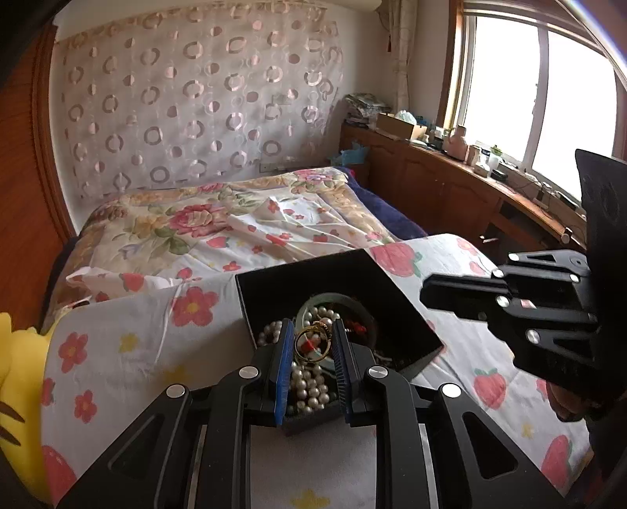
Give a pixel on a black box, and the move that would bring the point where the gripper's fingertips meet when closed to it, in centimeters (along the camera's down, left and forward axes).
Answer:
(270, 292), offset (-1.2, 3.8, 8.2)

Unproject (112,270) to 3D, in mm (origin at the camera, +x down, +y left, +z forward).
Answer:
(14, 626, 559)

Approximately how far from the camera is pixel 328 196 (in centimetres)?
107.5

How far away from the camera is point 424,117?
1557 mm

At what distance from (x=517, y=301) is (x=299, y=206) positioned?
960mm

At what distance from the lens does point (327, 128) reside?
1.85 metres

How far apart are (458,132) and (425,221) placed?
674 millimetres

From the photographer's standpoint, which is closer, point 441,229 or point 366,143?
point 441,229

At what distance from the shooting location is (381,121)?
5.023ft

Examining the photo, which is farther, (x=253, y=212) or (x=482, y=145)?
(x=482, y=145)

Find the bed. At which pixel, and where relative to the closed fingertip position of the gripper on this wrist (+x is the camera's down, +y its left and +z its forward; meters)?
(118,352), offset (0.052, 0.195, 0.040)

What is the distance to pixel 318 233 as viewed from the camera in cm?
81.6

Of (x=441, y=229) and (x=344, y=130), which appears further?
(x=344, y=130)

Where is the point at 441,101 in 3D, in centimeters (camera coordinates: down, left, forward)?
(-129.1, -99.8, 135.6)

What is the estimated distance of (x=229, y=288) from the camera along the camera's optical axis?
10.05 inches

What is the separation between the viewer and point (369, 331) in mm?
200

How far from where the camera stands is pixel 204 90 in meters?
1.24

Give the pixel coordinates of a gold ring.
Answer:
(312, 341)

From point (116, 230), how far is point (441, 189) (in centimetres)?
167.7

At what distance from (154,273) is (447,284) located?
0.75 metres
